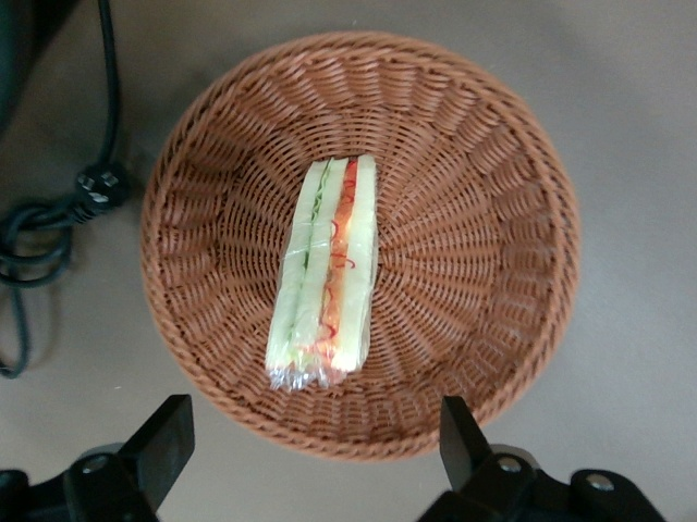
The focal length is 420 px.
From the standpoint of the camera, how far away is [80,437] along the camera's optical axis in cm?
39.5

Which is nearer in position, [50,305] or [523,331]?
[523,331]

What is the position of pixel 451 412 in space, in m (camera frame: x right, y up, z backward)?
(0.031, -0.046, -0.131)

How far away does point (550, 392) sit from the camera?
1.131ft

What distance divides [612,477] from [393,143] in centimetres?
24.9

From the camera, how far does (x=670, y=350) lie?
32.9cm

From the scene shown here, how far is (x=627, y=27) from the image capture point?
0.282 metres

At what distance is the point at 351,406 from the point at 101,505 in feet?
0.865

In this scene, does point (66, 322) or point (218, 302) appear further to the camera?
point (66, 322)

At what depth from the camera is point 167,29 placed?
0.307 m

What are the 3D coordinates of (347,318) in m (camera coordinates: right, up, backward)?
(-0.002, -0.028, -0.231)

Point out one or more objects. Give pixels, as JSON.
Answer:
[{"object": "black cable", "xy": [54, 218]}]

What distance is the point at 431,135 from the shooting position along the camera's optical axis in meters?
0.302

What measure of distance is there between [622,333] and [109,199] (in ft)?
1.339

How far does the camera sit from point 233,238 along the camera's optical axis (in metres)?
0.328

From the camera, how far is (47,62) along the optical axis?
0.319 m

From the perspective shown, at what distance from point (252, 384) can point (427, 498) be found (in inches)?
7.59

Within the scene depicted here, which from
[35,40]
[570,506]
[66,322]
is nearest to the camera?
[570,506]
